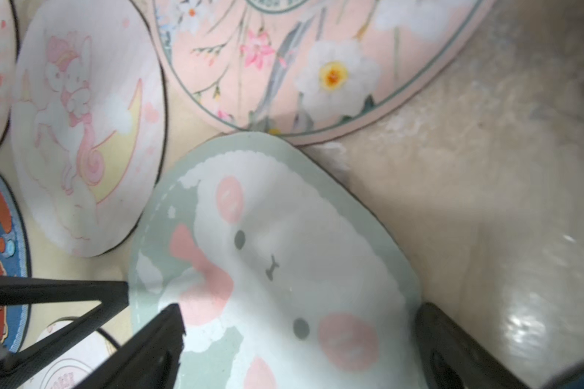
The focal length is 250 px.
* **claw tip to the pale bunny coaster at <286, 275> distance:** 1.0 in
